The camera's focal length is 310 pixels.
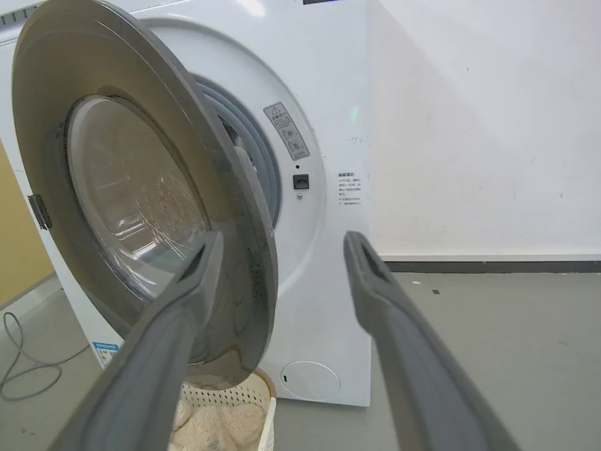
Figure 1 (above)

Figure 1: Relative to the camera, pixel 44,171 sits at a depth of 18.2 inches.
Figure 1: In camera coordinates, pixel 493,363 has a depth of 28.5 inches.
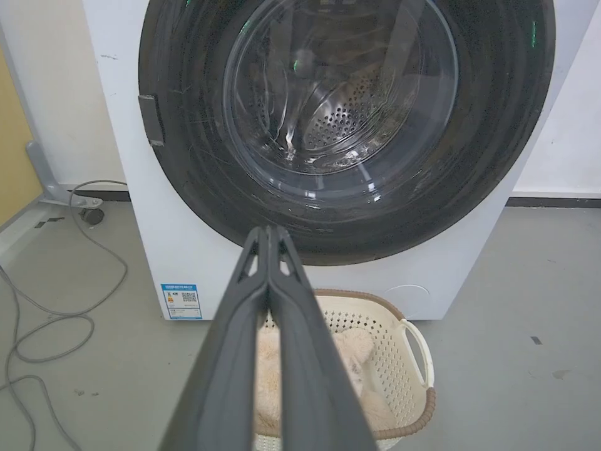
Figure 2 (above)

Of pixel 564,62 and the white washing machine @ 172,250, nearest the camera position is pixel 564,62.
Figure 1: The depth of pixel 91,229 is 20.2 inches.
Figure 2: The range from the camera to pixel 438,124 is 18.0 inches.
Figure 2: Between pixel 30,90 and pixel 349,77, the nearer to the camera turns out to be pixel 349,77.
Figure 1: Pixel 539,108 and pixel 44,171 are 44.3 inches apart.
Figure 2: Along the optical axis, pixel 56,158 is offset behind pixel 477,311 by 7.2 inches.
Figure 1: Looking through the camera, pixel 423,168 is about 36.2 inches away.
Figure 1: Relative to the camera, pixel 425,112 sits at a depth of 33.8 inches.
